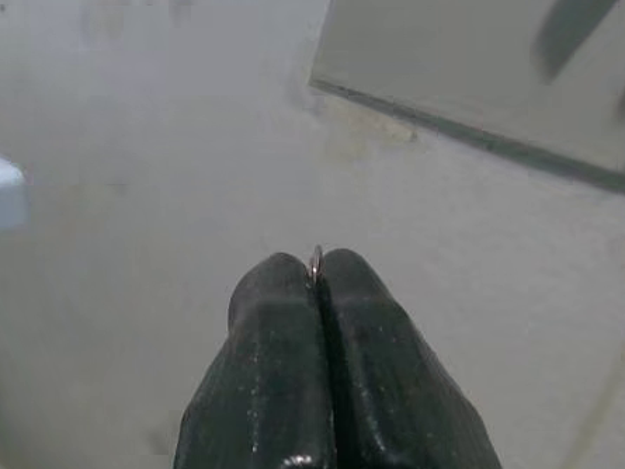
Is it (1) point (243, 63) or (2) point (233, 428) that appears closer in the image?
(2) point (233, 428)

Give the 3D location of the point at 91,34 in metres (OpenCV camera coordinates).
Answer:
(-0.204, -0.185, 0.516)

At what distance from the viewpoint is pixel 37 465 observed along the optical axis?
0.794 m

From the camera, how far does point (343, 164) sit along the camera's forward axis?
0.403m

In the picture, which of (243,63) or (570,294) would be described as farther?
(243,63)

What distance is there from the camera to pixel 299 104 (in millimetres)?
411

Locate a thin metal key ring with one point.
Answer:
(315,254)

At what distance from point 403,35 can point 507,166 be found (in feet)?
0.329

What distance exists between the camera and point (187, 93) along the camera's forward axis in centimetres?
46.9

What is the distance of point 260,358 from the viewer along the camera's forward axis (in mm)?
65

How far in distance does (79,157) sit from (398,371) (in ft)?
1.873

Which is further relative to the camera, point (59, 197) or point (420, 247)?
point (59, 197)

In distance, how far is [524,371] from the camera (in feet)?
1.197

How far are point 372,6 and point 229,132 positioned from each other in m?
0.150

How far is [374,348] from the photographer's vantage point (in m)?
0.068

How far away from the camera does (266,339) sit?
6.8 centimetres

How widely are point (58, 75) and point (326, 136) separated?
32.0 centimetres

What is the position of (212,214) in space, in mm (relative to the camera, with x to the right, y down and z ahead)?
(-86, -18, 485)
